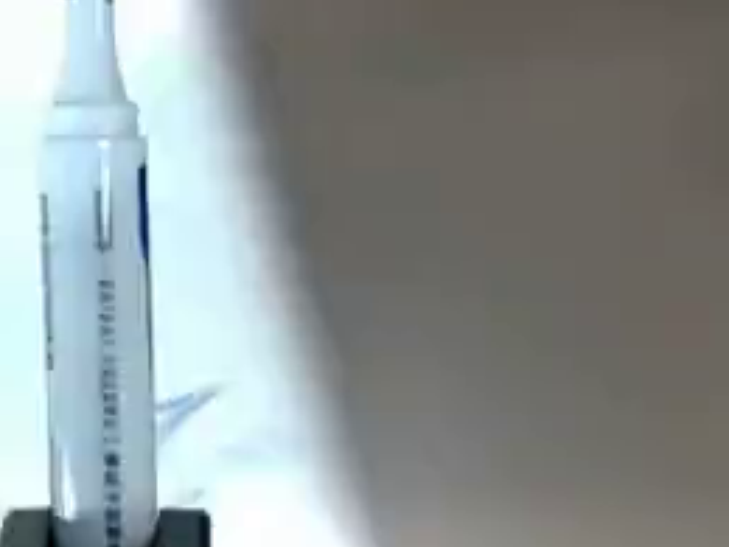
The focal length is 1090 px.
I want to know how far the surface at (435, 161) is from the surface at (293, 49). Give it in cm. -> 4.1 cm
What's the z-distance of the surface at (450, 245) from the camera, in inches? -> 10.4 in
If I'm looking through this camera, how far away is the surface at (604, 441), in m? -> 0.291 m
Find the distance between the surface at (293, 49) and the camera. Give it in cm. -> 24.1 cm
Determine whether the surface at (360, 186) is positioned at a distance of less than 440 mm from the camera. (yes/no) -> Yes
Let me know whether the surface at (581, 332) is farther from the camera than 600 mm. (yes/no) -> No
